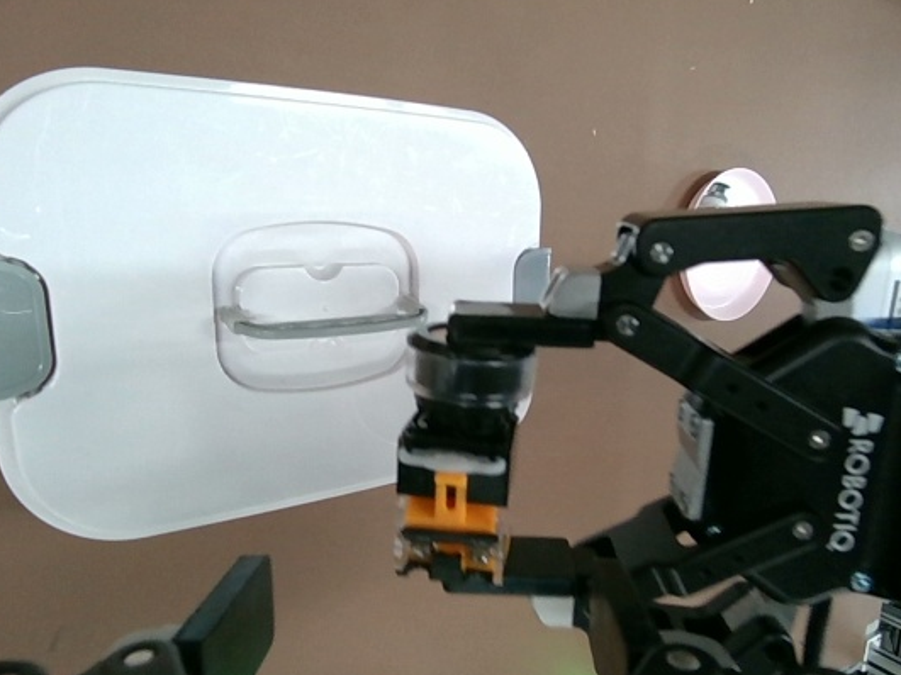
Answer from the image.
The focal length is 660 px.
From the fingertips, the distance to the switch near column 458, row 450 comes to 4.0 cm.
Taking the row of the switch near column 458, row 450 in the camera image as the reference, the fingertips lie below it.
